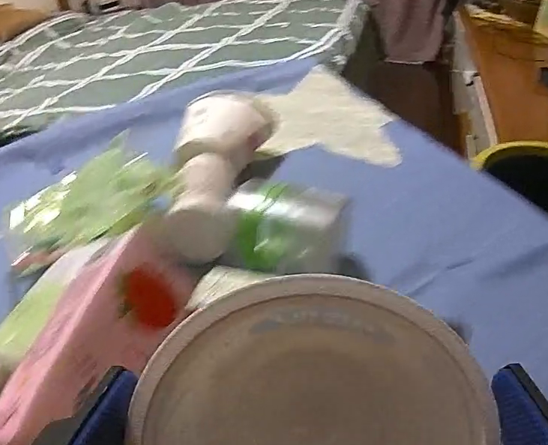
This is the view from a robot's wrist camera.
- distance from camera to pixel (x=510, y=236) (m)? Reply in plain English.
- 0.304 meters or so.
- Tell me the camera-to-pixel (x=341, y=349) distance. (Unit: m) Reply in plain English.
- About 0.110 meters.
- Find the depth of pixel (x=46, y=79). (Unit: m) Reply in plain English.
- 1.474 meters from the camera.
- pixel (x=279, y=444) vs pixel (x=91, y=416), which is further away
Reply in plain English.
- It would be pixel (x=279, y=444).
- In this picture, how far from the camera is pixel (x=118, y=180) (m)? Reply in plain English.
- I'd estimate 0.287 meters.
